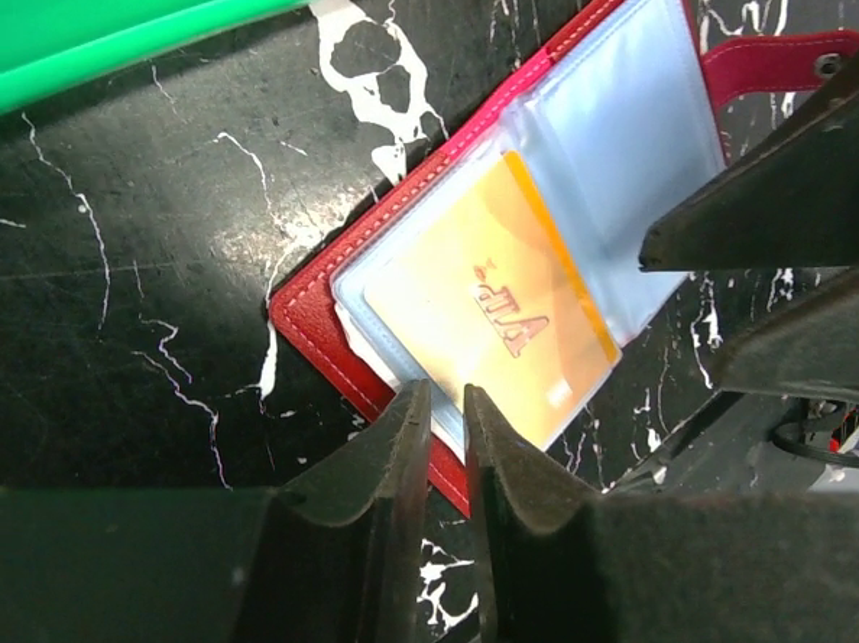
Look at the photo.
(1) In comparison with the tan-orange credit card at x=486, y=301, is the red card holder at x=746, y=64 positioned left or right in the photo?
Solution: right
(2) As seen in the frame, should the red card holder at x=746, y=64 be carried up or down to reach the tan-orange credit card at x=486, y=301?
Solution: down
(3) With a forward move of 44 millimeters, do the fingertips end up short of where they'd be level with the tan-orange credit card at x=486, y=301? True or false?
Solution: false
